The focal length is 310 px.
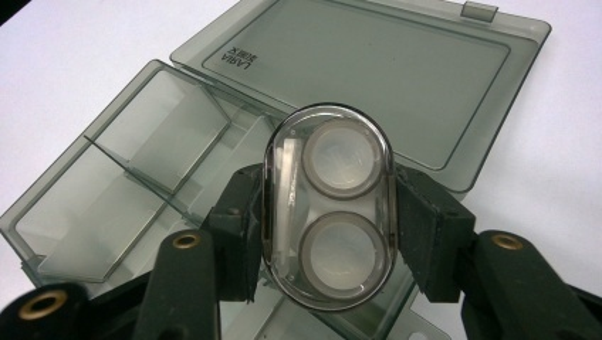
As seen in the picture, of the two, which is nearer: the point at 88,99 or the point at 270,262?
the point at 270,262

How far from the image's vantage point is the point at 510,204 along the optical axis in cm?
15.2

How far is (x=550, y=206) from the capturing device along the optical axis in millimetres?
148

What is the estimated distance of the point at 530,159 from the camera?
159 millimetres

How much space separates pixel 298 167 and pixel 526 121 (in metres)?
0.152

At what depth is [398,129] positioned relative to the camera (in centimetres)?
17.7

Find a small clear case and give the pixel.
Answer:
[328, 208]

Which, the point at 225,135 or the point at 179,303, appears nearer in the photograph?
the point at 179,303

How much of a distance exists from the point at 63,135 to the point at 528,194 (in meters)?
0.322

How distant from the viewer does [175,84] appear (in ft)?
0.672

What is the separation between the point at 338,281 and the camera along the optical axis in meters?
0.078

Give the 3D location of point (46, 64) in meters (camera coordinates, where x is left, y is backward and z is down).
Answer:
(0.244, -0.294, -0.101)

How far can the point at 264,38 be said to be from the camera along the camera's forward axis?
23.4 cm

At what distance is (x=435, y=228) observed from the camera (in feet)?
0.221

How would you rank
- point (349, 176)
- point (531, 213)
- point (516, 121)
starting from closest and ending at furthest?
1. point (349, 176)
2. point (531, 213)
3. point (516, 121)

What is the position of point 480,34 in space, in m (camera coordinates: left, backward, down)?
(-0.112, -0.190, -0.084)

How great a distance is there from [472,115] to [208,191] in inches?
5.80

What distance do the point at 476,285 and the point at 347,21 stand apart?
208mm
